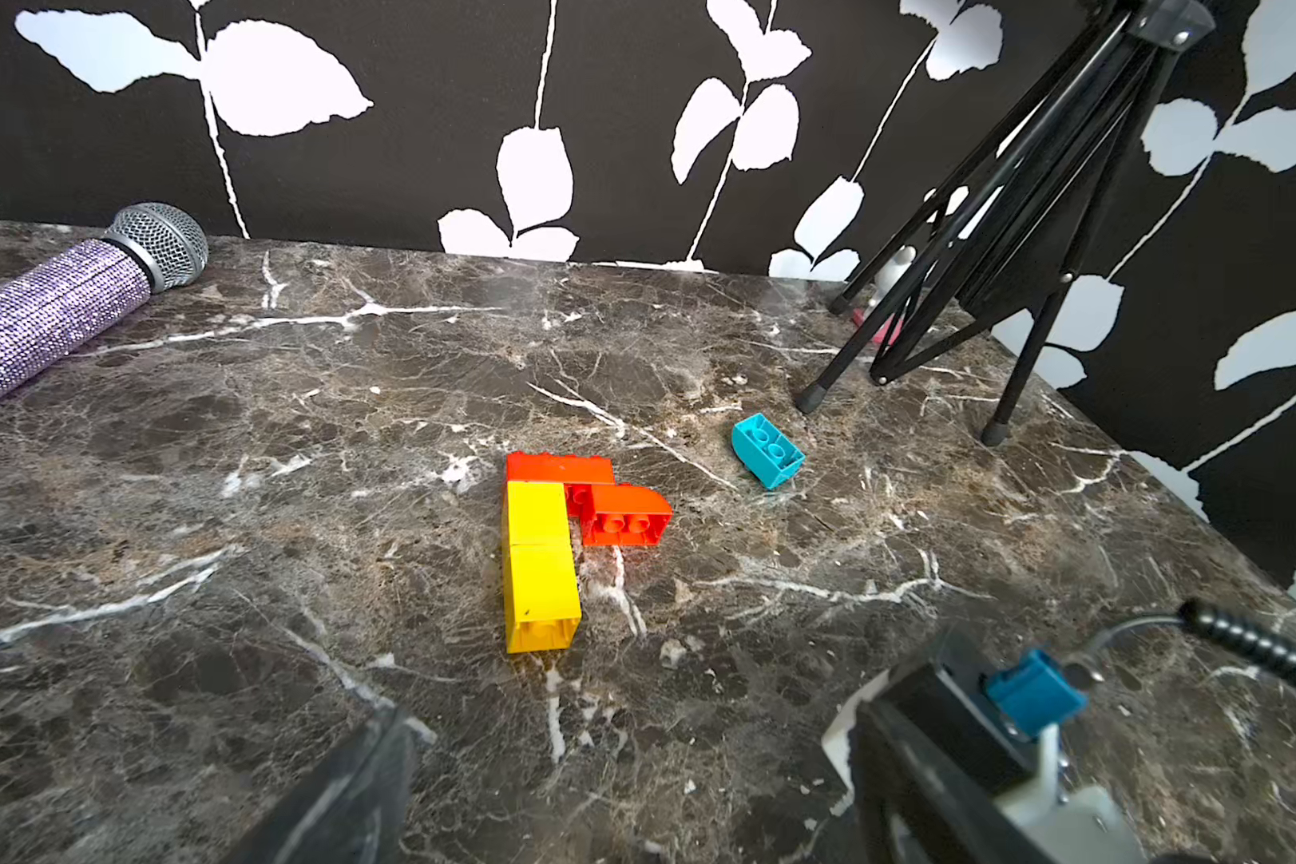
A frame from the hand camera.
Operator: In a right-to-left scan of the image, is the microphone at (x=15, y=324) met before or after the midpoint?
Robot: After
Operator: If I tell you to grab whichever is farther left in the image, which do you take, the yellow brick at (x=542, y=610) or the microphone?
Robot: The microphone
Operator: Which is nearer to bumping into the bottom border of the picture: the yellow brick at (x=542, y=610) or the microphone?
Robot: The yellow brick
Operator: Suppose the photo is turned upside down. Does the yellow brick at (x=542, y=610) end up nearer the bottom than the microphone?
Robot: No
